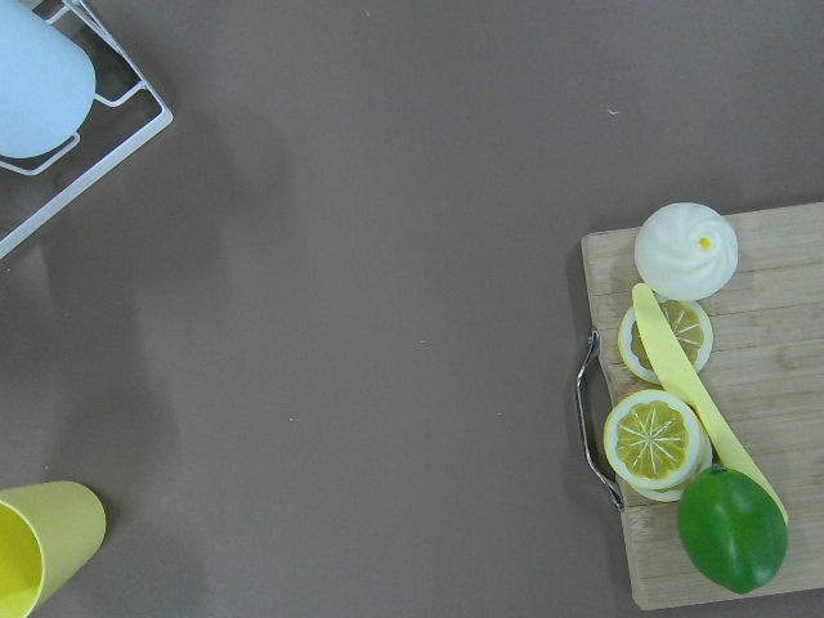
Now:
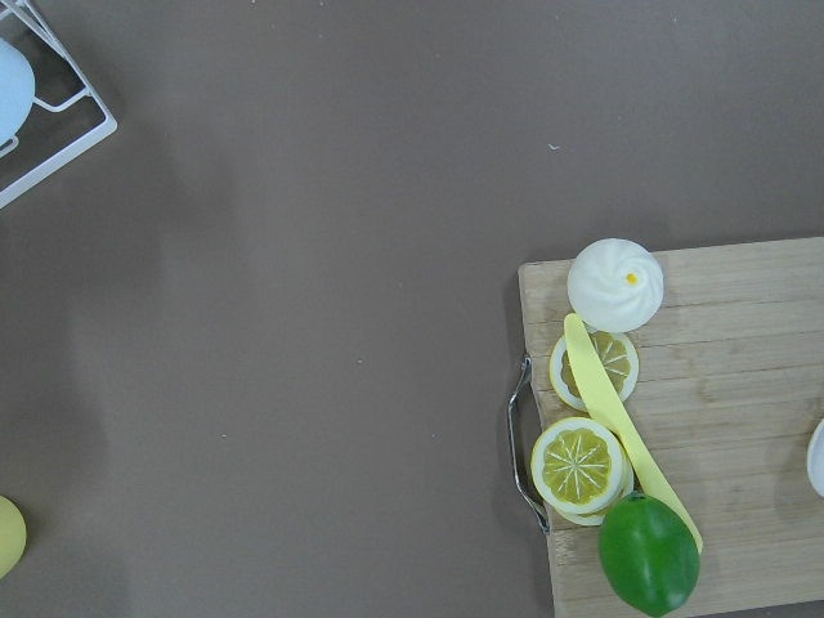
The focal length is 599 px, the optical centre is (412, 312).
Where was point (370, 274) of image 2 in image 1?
[428, 253]
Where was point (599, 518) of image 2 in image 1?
[677, 493]
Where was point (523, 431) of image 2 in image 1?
[592, 408]
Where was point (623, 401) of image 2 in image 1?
[698, 371]
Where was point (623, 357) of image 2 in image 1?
[696, 326]
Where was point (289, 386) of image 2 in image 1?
[352, 369]
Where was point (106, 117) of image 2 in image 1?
[162, 109]
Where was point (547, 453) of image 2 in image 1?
[620, 428]
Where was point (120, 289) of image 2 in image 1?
[183, 278]
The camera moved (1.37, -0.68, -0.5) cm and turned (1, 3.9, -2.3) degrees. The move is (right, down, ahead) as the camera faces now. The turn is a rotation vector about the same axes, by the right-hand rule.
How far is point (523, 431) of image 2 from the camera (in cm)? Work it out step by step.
Same point in image 1: (592, 408)
Lens distortion: small
Corrected for the turn = (592, 408) rotated by (-1, -3.9, 2.3) degrees = (545, 423)
Disparity in x = 545 - 523 = 22 px
Pixels from centre = 545 - 412 = 133 px
Depth = (focal length × move right - pixels from centre × move ahead) / disparity = (599 × 1.37 - 133 × (-0.5)) / 22 = (820.63 - (-66.5)) / 22 = 887.13 / 22 = 40.3 cm
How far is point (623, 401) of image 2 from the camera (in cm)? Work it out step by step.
Same point in image 1: (698, 371)
Lens distortion: small
Corrected for the turn = (698, 371) rotated by (-1, -3.9, 2.3) degrees = (647, 390)
Disparity in x = 647 - 623 = 24 px
Pixels from centre = 647 - 412 = 235 px
Depth = (focal length × move right - pixels from centre × move ahead) / disparity = (599 × 1.37 - 235 × (-0.5)) / 24 = (820.63 - (-117.5)) / 24 = 938.13 / 24 = 39.1 cm
